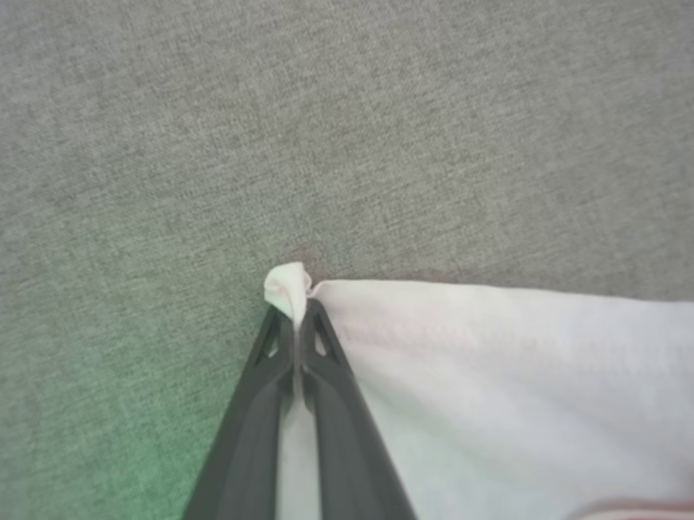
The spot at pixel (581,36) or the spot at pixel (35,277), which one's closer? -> spot at pixel (35,277)
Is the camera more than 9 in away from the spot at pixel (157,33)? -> no
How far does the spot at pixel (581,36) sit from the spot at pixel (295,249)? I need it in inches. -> 4.3
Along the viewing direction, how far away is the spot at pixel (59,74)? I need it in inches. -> 3.6
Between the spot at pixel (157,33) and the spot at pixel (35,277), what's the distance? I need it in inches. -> 3.1
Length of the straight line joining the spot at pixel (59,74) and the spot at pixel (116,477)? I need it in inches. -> 4.6
